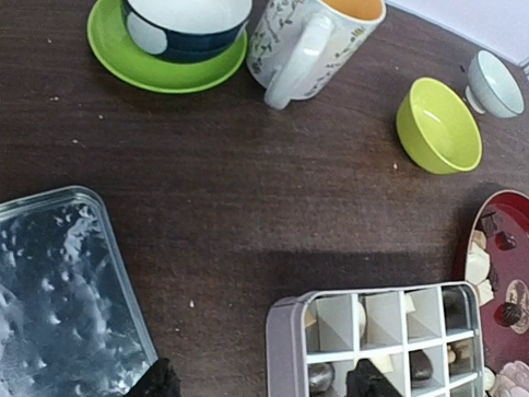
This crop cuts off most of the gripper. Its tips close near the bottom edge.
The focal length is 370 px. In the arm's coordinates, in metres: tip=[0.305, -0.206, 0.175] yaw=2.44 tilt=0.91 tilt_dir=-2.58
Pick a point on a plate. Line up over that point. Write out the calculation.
Plate: pixel (117, 53)
Going straight down, the gripper lands at: (177, 356)
Gap right in the image: about -0.080 m
Gap up in the image: about 0.236 m
Image right, in the arm's axes = (cos(yaw), sin(yaw)) = (cos(2.44), sin(2.44)) = (-0.764, 0.645)
Image up, in the arm's axes = (-sin(yaw), cos(yaw)) = (-0.645, -0.764)
Move = gap right * image right + gap up * image up = -0.080 * (-0.764, 0.645) + 0.236 * (-0.645, -0.764) = (-0.091, -0.232) m
Target = tip + move = (0.305, -0.206) + (-0.091, -0.232) = (0.214, -0.438) m
Length of the move = sqrt((-0.091)^2 + (-0.232)^2) = 0.249 m
Lined up before moving (within 0.02 m)? 0.249 >= 0.02, so no
